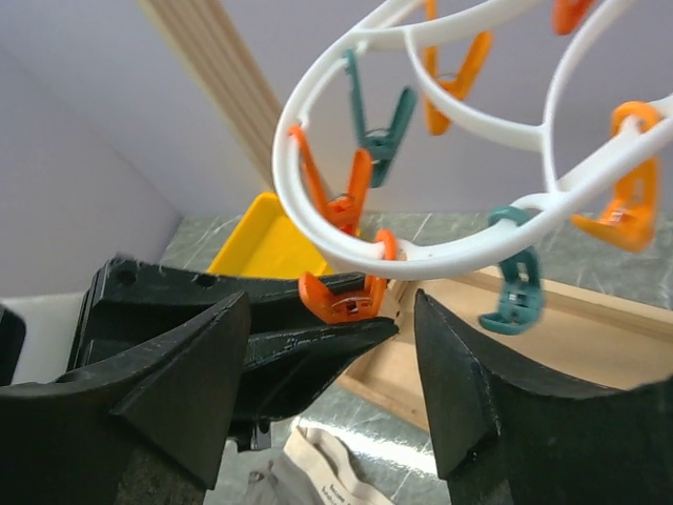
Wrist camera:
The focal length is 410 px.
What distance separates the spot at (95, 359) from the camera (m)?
0.148 meters.
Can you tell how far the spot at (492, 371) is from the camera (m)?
0.078 meters.
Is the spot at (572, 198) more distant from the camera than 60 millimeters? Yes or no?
Yes.
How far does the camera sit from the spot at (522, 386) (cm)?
6.7 centimeters.
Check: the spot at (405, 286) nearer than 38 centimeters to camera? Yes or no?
No.
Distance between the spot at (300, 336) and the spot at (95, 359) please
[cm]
7.5 centimeters.
